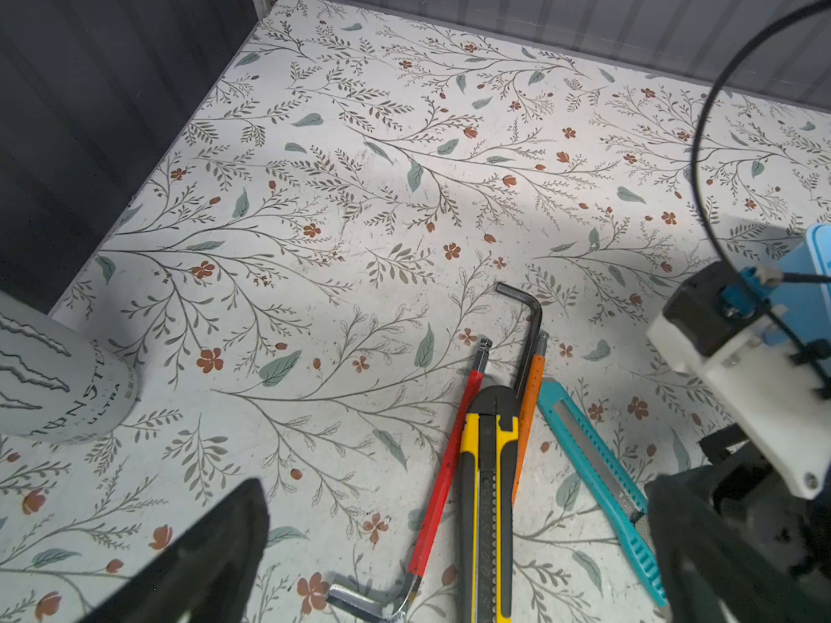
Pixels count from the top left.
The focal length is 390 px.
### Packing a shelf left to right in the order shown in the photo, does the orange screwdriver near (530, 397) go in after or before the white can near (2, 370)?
after

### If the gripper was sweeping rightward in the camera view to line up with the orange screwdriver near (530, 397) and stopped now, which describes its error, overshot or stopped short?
stopped short

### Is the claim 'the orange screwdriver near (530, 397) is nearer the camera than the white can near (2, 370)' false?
yes

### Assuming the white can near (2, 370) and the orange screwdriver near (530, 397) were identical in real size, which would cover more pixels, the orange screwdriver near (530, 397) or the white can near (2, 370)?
the white can

